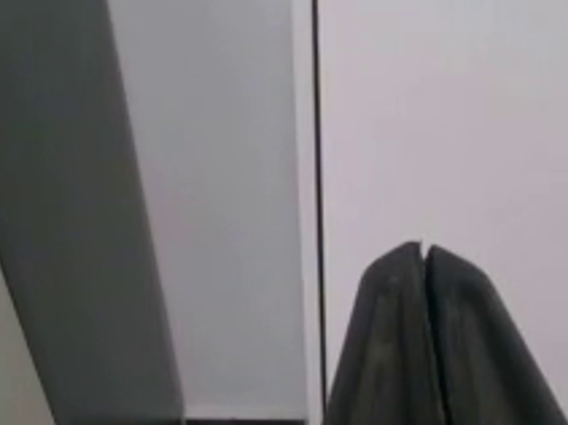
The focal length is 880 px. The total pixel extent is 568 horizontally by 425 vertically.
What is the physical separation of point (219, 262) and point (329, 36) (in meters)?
0.474

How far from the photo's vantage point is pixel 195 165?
0.811m

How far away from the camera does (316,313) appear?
0.536 m

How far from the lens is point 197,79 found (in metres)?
0.760

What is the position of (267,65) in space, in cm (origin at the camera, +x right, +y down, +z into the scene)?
(-1.1, -11.9, 74.7)

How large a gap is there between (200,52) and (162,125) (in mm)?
79

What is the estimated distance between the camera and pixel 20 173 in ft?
1.805

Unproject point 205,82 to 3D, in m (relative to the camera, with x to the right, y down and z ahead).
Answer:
(-0.063, -0.107, 0.761)

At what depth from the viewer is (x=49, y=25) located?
59.7 cm

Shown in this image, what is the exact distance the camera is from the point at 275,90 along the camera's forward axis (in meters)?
0.758

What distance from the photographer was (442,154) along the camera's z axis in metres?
0.465

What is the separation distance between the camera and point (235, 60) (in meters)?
0.747

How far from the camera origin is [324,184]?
1.575 feet

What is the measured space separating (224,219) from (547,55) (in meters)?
0.463

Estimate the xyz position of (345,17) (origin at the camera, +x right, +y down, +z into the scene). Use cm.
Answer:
(3.0, -9.0, 42.4)
